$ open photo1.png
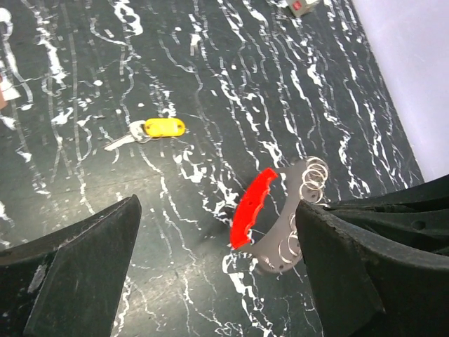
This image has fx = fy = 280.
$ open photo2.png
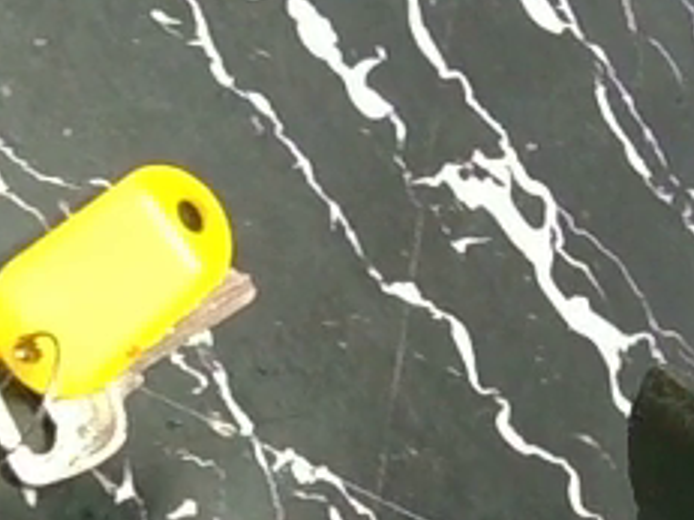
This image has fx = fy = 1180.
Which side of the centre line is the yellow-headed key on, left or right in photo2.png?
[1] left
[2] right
[1] left
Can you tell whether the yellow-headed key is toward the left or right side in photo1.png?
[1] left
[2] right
[1] left
